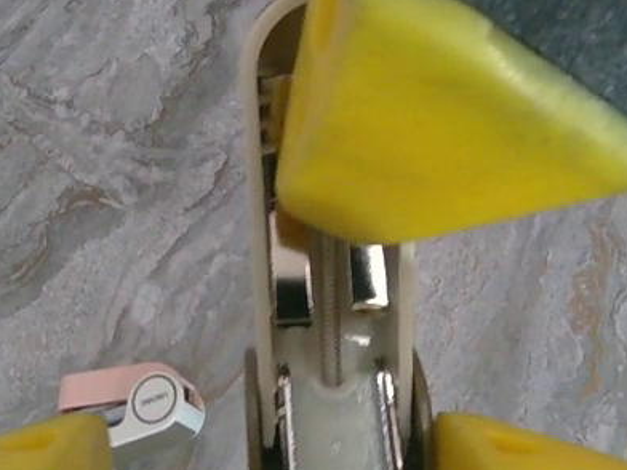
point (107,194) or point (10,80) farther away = point (10,80)
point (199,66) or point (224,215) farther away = point (199,66)
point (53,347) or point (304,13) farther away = point (53,347)
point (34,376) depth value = 0.312 m
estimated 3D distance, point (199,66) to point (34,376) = 0.206 m
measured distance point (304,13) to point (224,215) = 0.260 m
